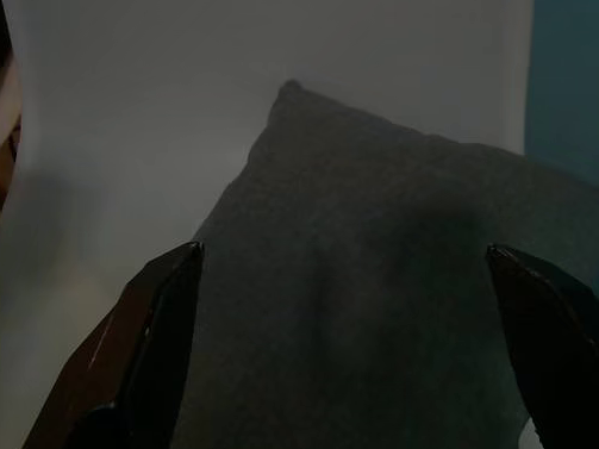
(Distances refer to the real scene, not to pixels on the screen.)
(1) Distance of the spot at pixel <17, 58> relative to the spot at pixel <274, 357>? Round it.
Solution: 34 cm
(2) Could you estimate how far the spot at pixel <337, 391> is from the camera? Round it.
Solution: 25 cm
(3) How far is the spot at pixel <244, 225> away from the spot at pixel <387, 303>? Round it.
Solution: 10 cm
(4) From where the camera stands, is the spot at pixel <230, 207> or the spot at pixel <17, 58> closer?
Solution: The spot at pixel <230, 207>
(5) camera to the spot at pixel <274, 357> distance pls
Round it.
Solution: 26 cm
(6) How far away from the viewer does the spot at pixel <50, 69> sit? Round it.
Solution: 41 cm
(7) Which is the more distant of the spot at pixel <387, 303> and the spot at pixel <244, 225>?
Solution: The spot at pixel <244, 225>
